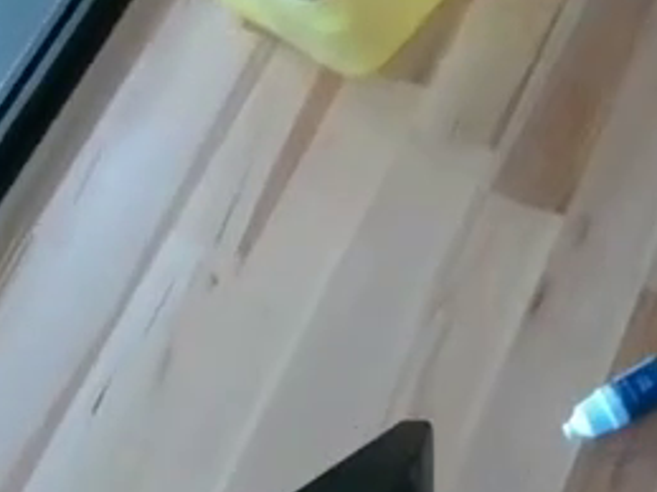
what is distance of point (171, 277) to the camera
[cm] The depth is 42.1 cm.
what is distance of point (506, 399) to the camera
[cm] The depth is 34.0 cm.
what is distance of point (1, 3) to the camera
[cm] The depth is 189.4 cm.
what is distance of point (209, 457) to the camera
[cm] The depth is 37.3 cm.
what is distance of point (468, 148) to the camera
[cm] The depth is 39.9 cm.
what is distance of point (64, 206) to the camera
[cm] The depth is 45.9 cm.
Compute the depth of point (313, 384) in camera coordinates. [cm] Point (313, 384) sits about 37.3 cm away.
So how far is point (506, 399) from point (1, 3)? [cm] Close to 179.2 cm.
